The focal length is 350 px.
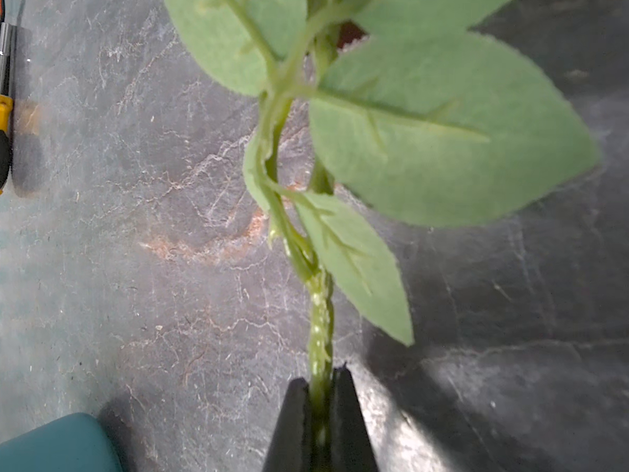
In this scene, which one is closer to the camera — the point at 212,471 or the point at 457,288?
the point at 457,288

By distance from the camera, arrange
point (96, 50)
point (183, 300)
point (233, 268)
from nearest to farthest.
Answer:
1. point (233, 268)
2. point (183, 300)
3. point (96, 50)

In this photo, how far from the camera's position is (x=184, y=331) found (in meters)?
0.17

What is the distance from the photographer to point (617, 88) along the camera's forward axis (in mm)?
70

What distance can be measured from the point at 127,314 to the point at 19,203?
0.28 metres

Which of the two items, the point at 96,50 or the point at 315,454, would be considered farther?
the point at 96,50

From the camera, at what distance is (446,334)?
3.71 inches

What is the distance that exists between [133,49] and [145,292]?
0.437ft

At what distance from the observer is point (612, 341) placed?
74 millimetres

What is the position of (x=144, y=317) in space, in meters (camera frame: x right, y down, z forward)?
(-0.094, 0.041, 0.199)

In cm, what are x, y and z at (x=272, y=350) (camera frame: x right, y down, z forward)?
(-1.6, 3.9, 13.6)

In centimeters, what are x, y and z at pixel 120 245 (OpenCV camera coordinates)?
(-12.0, 0.5, 21.8)

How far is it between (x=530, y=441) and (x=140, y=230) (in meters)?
0.19

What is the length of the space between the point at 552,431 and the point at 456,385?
0.068 ft

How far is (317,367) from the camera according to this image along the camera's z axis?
0.295 ft

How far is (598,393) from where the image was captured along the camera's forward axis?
76 mm

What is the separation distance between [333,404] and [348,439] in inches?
0.47

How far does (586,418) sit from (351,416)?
4.9cm

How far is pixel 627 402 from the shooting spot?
7.3 centimetres

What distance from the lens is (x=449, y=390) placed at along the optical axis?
0.10 metres

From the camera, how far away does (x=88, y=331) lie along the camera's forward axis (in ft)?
0.83

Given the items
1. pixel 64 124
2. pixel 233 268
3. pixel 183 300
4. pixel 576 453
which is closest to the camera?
pixel 576 453

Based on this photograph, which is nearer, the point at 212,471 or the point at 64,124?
the point at 212,471
